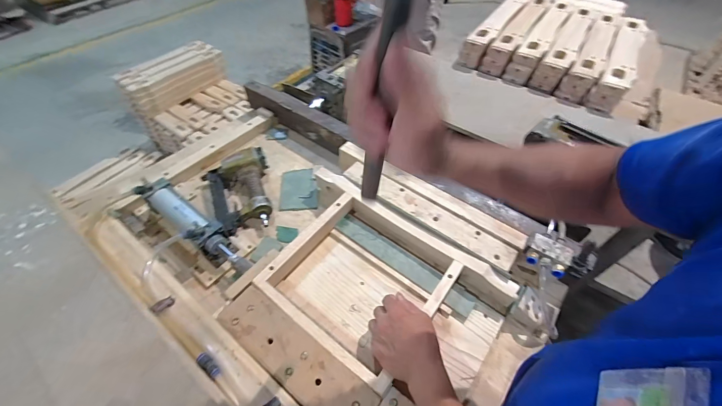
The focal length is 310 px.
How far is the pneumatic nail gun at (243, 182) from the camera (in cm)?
75.1
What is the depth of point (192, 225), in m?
0.623
